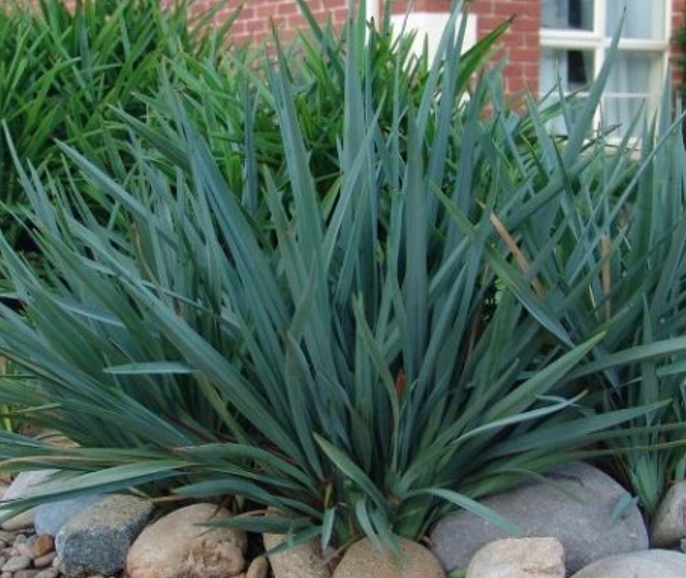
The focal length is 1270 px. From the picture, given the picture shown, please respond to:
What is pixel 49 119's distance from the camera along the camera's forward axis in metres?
3.97

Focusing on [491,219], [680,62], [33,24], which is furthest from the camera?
[680,62]

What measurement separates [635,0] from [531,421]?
7763 millimetres

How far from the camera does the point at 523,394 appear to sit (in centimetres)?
231

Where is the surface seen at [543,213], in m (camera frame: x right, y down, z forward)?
(0.42, -0.16, 2.63)

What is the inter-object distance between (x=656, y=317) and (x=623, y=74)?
7.56 m

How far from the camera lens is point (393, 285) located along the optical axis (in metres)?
2.32

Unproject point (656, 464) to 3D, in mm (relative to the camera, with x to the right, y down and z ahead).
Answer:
(661, 370, 2656)

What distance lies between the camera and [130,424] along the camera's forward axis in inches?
100

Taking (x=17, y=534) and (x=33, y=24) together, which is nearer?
(x=17, y=534)

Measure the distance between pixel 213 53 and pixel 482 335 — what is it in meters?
2.07

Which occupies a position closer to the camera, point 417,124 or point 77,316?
point 417,124

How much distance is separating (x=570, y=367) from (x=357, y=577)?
0.60m

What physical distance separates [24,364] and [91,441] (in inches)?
11.4

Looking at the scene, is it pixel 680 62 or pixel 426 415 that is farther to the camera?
pixel 680 62

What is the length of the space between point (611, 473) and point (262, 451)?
831 millimetres

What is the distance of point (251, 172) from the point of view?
9.19 feet

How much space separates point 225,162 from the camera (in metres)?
3.22

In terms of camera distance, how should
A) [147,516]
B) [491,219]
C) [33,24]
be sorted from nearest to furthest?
1. [491,219]
2. [147,516]
3. [33,24]

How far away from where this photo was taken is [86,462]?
2.66 m

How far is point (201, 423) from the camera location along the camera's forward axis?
276 centimetres

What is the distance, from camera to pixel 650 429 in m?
2.40

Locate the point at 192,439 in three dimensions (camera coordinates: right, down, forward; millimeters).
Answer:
(-313, 315, 2655)
